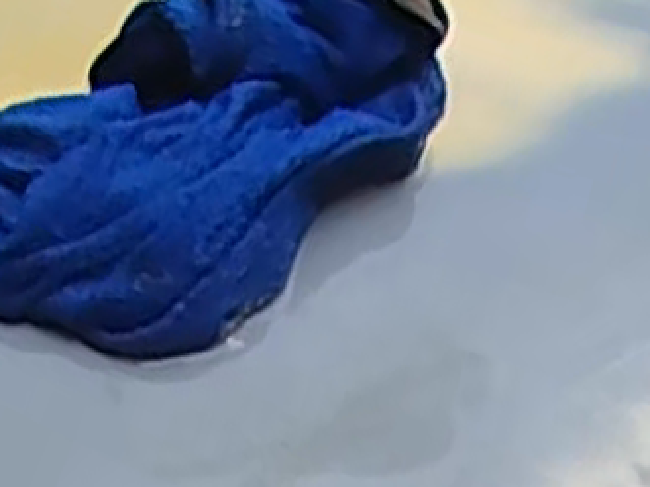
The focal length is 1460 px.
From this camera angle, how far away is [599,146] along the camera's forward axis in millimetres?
550

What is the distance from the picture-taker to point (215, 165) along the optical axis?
18.49 inches

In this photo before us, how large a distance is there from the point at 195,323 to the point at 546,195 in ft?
0.50

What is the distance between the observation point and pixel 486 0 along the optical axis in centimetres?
59.7

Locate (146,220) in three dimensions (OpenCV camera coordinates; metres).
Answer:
(-0.057, -0.007, 0.460)

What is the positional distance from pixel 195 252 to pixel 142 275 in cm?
1.8

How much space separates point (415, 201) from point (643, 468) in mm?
149

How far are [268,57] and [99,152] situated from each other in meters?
0.07

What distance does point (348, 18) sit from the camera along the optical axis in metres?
0.53

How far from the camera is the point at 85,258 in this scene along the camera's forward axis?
0.46m

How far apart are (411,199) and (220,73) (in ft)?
0.28

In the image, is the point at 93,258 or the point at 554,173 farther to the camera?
the point at 554,173

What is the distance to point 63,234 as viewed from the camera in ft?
1.51

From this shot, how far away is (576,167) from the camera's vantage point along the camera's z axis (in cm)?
54.3

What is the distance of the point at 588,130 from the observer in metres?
0.56

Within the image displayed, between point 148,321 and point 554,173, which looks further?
point 554,173

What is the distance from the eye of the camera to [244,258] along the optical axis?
45.9cm

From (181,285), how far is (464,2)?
21.0 centimetres

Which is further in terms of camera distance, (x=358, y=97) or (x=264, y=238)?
(x=358, y=97)

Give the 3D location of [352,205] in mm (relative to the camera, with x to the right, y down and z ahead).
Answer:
(10, -14, 529)

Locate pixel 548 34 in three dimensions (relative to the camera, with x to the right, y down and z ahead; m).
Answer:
(0.089, -0.084, 0.589)
